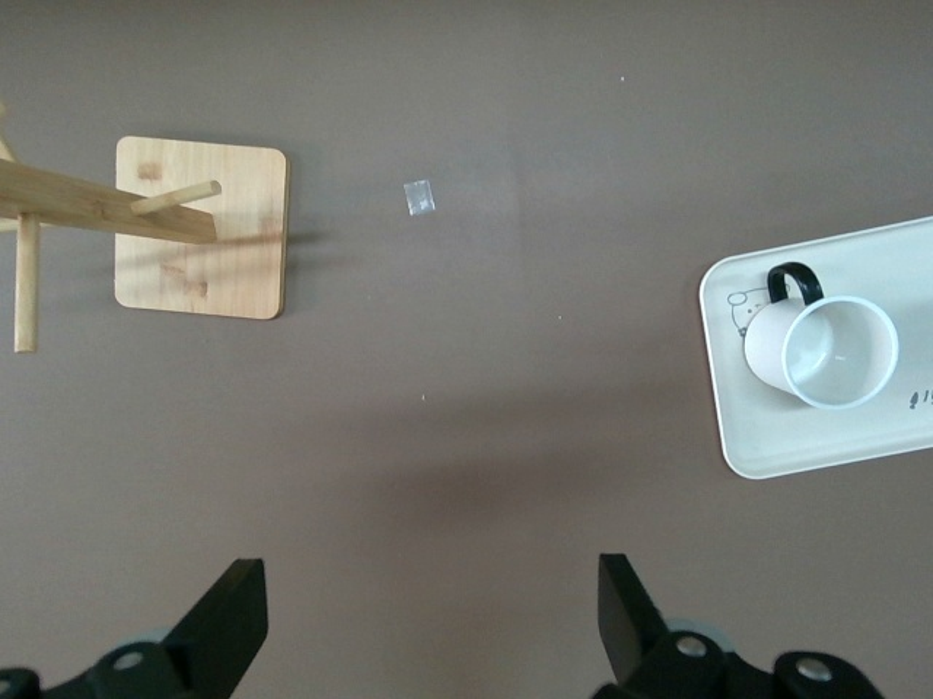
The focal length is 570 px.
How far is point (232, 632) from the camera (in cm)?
12.9
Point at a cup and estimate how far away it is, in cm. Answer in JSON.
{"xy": [824, 350], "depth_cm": 53.3}
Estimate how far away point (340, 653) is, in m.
0.58
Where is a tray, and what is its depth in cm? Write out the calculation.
Location: (773, 436)
Edges: (810, 241), (850, 462)
Size in pixels = √((850 − 810)² + (462 − 241)²) = 225 px
True size ≈ 21.8 cm
Distance = focal length × true size / size in pixels = 570 × 21.8 / 225 = 55.2 cm
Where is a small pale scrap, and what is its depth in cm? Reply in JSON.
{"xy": [419, 197], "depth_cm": 52.6}
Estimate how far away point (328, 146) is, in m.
0.52
